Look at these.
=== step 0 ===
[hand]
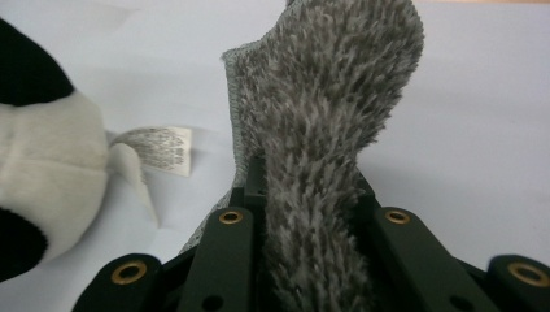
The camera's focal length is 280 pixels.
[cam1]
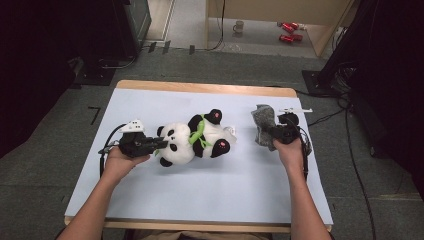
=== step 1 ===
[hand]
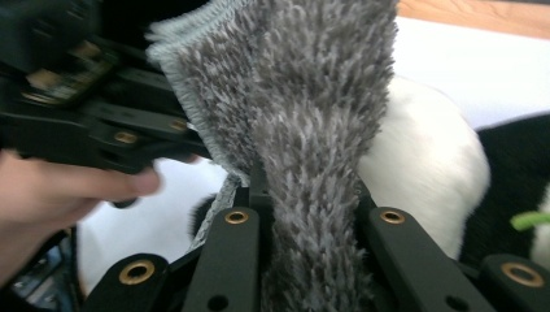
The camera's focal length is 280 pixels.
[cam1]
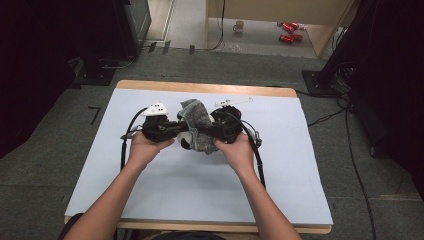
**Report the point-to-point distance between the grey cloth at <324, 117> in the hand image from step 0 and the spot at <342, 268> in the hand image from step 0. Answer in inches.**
Looks like 1.5 inches.

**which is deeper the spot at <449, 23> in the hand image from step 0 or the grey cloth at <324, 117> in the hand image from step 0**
The farther one is the spot at <449, 23> in the hand image from step 0.

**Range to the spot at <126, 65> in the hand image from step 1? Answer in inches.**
The depth is 6.0 inches.

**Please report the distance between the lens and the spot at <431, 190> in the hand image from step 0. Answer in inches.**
That's 6.6 inches.

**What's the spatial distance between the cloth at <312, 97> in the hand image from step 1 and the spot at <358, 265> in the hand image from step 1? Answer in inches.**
Estimated: 1.8 inches.

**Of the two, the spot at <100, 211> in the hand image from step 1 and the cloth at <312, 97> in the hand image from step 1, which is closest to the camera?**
It's the cloth at <312, 97> in the hand image from step 1.

